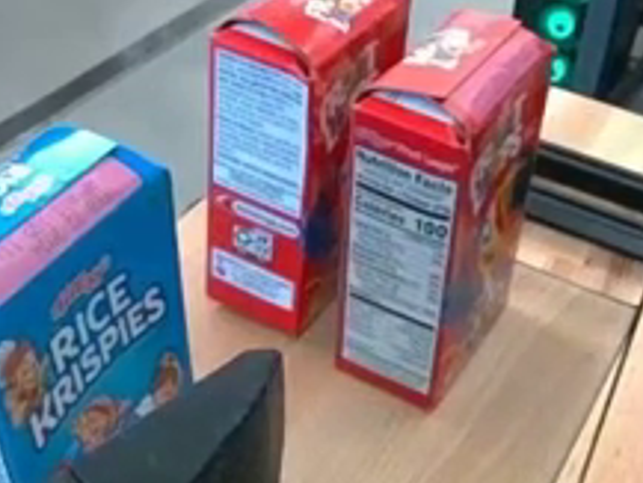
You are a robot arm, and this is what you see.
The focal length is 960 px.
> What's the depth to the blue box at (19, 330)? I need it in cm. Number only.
22.7
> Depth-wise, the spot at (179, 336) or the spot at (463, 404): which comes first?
spot at (179, 336)
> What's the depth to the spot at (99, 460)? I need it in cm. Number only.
7.8
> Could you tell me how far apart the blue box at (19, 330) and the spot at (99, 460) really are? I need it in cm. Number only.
15.8
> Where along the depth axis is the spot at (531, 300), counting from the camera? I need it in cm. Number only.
40.1
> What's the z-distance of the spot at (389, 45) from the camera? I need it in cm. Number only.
35.0
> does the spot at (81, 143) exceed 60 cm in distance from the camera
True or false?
False.
